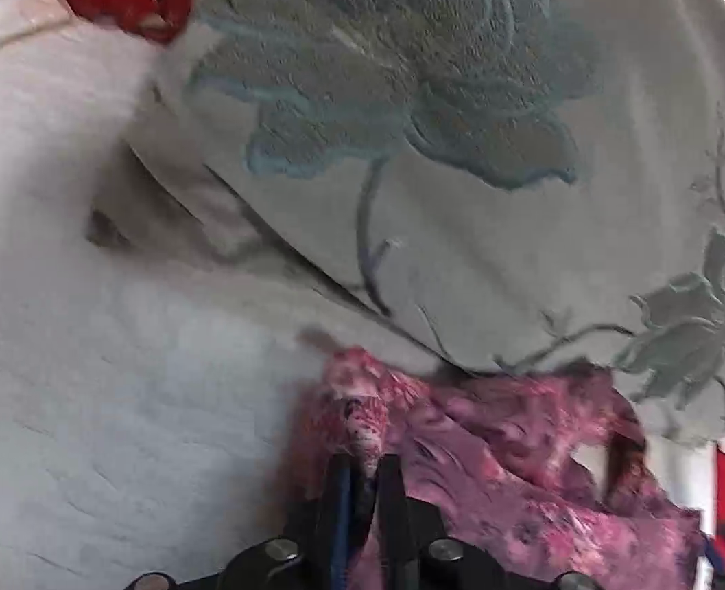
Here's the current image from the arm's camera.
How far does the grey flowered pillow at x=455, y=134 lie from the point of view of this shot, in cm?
It's about 14.7 centimeters away.
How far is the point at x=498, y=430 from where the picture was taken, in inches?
The depth is 7.1 inches.
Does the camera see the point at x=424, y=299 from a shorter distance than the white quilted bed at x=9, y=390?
No.
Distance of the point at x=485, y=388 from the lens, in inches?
Roughly 7.5 inches.
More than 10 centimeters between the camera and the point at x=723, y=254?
Yes.
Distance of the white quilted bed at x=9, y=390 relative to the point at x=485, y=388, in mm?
I'd say 202 millimeters.
